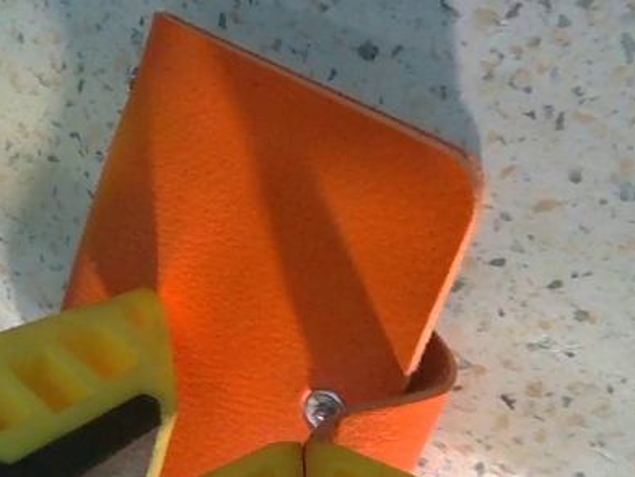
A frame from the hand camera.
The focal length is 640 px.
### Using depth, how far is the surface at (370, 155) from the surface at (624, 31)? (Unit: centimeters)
Somewhere around 4.4 cm.

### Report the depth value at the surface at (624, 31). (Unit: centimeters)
The camera is 10.0 cm from the surface at (624, 31).

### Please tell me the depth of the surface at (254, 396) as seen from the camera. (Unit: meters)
That's 0.116 m.

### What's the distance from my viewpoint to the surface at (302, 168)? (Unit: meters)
0.106 m, roughly.

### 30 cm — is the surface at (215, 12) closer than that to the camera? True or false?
true

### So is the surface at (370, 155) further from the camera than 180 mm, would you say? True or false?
false

